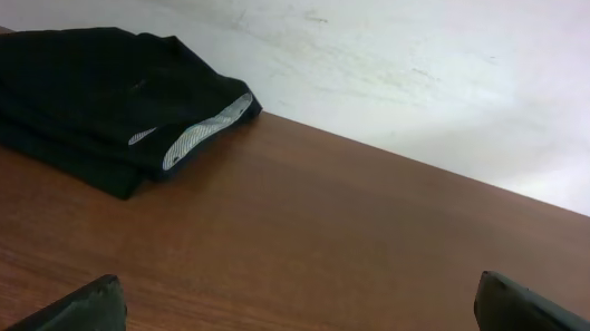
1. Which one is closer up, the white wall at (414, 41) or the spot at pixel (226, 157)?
The spot at pixel (226, 157).
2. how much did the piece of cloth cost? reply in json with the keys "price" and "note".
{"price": null, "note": "can't tell the price from a photo"}
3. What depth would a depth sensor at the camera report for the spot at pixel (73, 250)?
11.6 inches.
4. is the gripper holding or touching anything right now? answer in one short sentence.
no, the gripper doesn't seem to be holding or touching anything.
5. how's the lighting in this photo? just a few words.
fairly dim, brighter at the upper right
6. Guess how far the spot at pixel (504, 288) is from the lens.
3.2 inches.
